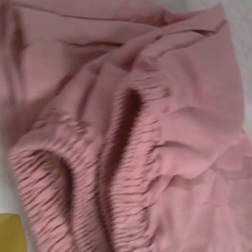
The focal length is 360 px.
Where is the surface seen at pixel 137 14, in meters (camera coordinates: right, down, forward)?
(0.012, -0.109, 0.344)

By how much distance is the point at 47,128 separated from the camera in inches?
8.66

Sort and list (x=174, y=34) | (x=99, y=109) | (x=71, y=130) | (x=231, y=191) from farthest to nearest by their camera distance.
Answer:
1. (x=231, y=191)
2. (x=174, y=34)
3. (x=99, y=109)
4. (x=71, y=130)

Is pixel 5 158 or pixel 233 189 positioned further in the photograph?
pixel 233 189

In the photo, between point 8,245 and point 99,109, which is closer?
point 8,245

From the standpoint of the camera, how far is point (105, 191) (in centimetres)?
24.2

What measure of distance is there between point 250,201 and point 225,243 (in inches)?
2.67

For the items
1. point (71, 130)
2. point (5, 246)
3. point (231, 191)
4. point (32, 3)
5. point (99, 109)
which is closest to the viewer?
point (5, 246)

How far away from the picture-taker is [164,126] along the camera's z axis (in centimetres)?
26.8

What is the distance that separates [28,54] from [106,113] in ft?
0.215

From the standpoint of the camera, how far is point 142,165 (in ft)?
0.793

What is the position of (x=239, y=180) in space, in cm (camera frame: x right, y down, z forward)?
(11.3, 5.4, 34.7)

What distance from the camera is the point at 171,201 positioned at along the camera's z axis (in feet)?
0.878

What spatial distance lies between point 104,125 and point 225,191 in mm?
145

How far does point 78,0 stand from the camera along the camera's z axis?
29.5cm

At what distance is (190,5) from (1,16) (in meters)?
0.258

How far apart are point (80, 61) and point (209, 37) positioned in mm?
124

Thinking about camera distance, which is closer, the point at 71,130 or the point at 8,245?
the point at 8,245

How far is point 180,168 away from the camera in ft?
0.874

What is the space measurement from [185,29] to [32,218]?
0.202 m

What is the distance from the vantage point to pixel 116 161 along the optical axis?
0.238 m

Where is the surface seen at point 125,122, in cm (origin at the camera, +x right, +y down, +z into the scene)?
(0.0, -0.3, 23.3)

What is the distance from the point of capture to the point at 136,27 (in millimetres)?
330
